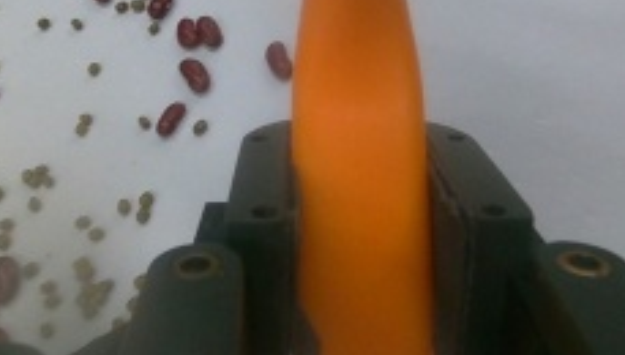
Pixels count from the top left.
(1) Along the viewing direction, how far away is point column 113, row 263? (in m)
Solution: 0.198
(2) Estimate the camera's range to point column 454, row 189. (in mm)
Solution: 81
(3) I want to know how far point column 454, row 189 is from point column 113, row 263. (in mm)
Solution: 148
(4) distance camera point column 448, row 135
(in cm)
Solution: 9.9
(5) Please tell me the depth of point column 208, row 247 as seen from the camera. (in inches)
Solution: 2.9
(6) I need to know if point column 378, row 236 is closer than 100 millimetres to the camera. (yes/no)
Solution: yes
